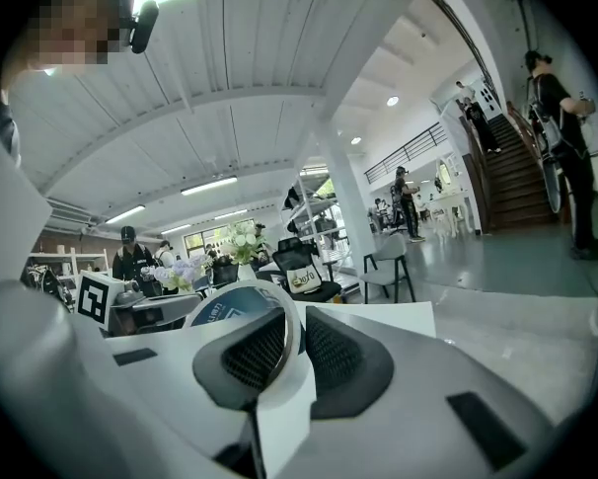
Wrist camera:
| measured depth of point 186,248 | 14 ft |
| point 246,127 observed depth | 6 ft |
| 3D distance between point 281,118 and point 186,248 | 16 ft |
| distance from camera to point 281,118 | 6 ft |
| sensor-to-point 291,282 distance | 5 ft |
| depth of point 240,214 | 15 ft |
